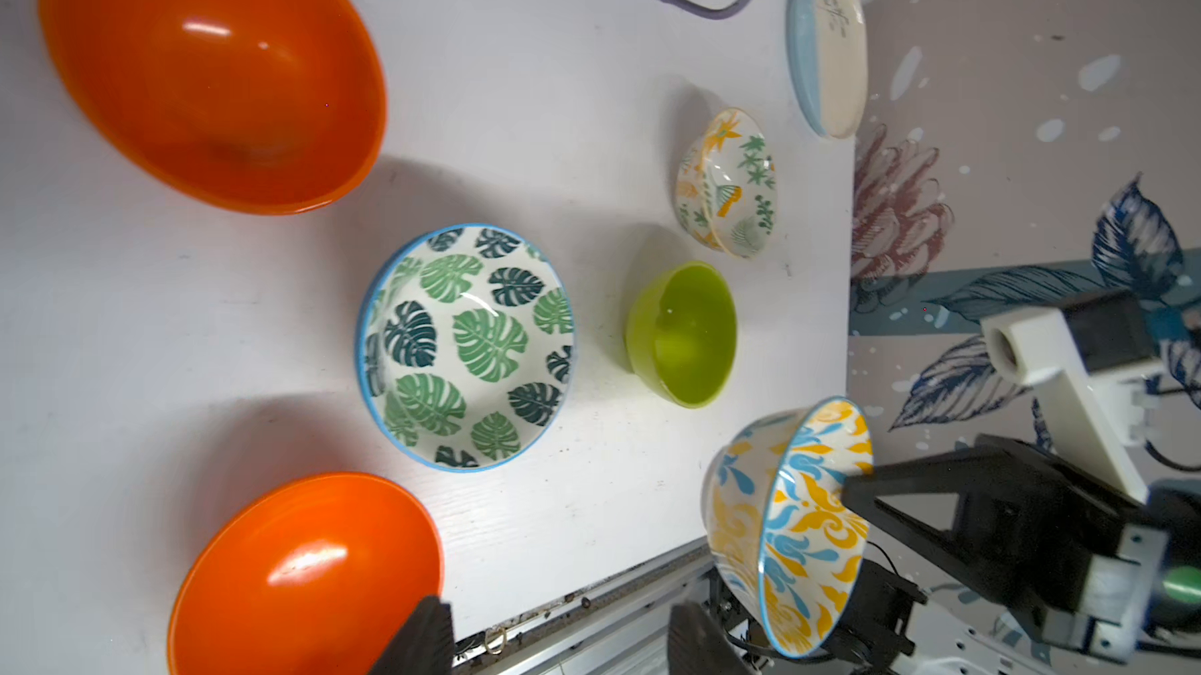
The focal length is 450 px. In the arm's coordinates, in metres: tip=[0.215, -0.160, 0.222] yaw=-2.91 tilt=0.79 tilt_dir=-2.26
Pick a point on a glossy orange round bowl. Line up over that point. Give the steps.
Glossy orange round bowl: pixel (307, 582)
Spot straight below the gripper: (362, 471)
Gap right in the image ≈ -0.019 m
Gap up in the image ≈ -0.058 m
Image right, in the arm's axes = (cos(yaw), sin(yaw)) = (cos(-2.91), sin(-2.91)) = (-0.973, -0.230)
Image up, in the arm's axes = (-sin(yaw), cos(yaw)) = (0.230, -0.973)
Move = gap right × image right + gap up × image up = -0.019 × (-0.973, -0.230) + (-0.058) × (0.230, -0.973) = (0.005, 0.061) m
New position = tip + move = (0.215, -0.160) + (0.005, 0.061) = (0.220, -0.099) m
Length of the move = √(0.005² + 0.061²) = 0.061 m
Lined up already (within 0.02 m)? 0.061 ≥ 0.02, so no
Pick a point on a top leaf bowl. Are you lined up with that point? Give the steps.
Top leaf bowl: pixel (463, 343)
Spot straight below the gripper: (362, 471)
Gap right in the image ≈ 0.066 m
Gap up in the image ≈ 0.058 m
Image right, in the arm's axes = (cos(yaw), sin(yaw)) = (cos(-2.91), sin(-2.91)) = (-0.973, -0.230)
Image up, in the arm's axes = (-sin(yaw), cos(yaw)) = (0.230, -0.973)
Move = gap right × image right + gap up × image up = 0.066 × (-0.973, -0.230) + 0.058 × (0.230, -0.973) = (-0.051, -0.072) m
New position = tip + move = (0.215, -0.160) + (-0.051, -0.072) = (0.164, -0.232) m
Length of the move = √((-0.051)² + (-0.072)²) = 0.088 m
Lined up (within 0.02 m)? 0.088 ≥ 0.02, so no
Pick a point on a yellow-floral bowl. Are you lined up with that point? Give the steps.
Yellow-floral bowl: pixel (789, 541)
Spot straight below the gripper: (362, 471)
Gap right in the image ≈ 0.210 m
Gap up in the image ≈ -0.054 m
Image right, in the arm's axes = (cos(yaw), sin(yaw)) = (cos(-2.91), sin(-2.91)) = (-0.973, -0.230)
Image up, in the arm's axes = (-sin(yaw), cos(yaw)) = (0.230, -0.973)
Move = gap right × image right + gap up × image up = 0.210 × (-0.973, -0.230) + (-0.054) × (0.230, -0.973) = (-0.217, 0.004) m
New position = tip + move = (0.215, -0.160) + (-0.217, 0.004) = (-0.002, -0.156) m
Length of the move = √((-0.217)² + 0.004²) = 0.217 m
Lined up (within 0.02 m)? 0.217 ≥ 0.02, so no
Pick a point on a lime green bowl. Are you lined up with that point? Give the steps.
Lime green bowl: pixel (682, 323)
Spot straight below the gripper: (362, 471)
Gap right in the image ≈ 0.273 m
Gap up in the image ≈ 0.075 m
Image right, in the arm's axes = (cos(yaw), sin(yaw)) = (cos(-2.91), sin(-2.91)) = (-0.973, -0.230)
Image up, in the arm's axes = (-sin(yaw), cos(yaw)) = (0.230, -0.973)
Move = gap right × image right + gap up × image up = 0.273 × (-0.973, -0.230) + 0.075 × (0.230, -0.973) = (-0.248, -0.136) m
New position = tip + move = (0.215, -0.160) + (-0.248, -0.136) = (-0.033, -0.296) m
Length of the move = √((-0.248)² + (-0.136)²) = 0.283 m
Lined up (within 0.02 m)? 0.283 ≥ 0.02, so no
